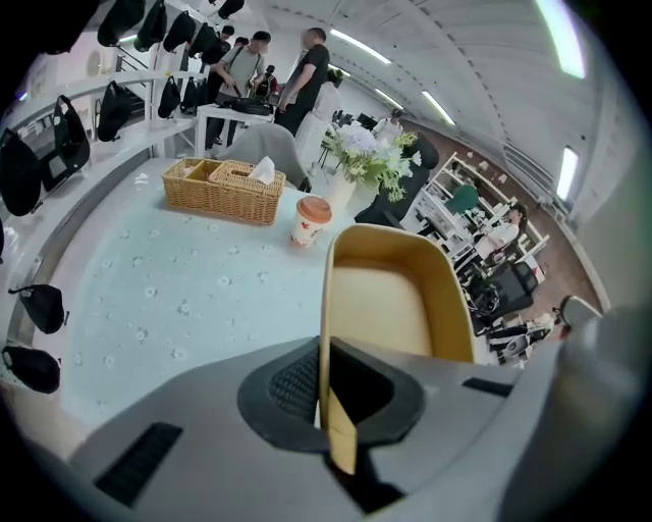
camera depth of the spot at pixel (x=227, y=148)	60.7 centimetres
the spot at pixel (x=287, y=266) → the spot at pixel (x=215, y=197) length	24.8 centimetres
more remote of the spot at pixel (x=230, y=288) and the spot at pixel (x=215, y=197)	the spot at pixel (x=215, y=197)
